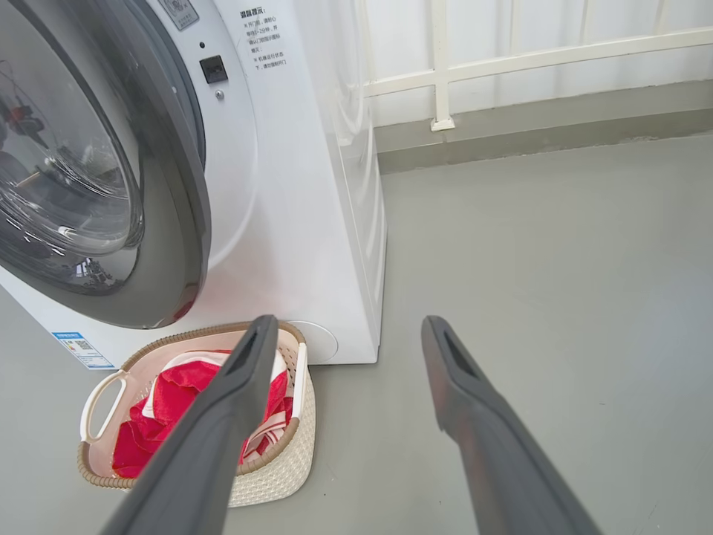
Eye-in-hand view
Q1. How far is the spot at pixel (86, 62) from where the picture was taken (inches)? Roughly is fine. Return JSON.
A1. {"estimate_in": 9}

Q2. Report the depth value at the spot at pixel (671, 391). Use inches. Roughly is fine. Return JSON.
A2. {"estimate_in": 19}

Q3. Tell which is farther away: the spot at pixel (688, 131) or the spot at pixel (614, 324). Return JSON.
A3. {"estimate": "spot at pixel (688, 131)"}

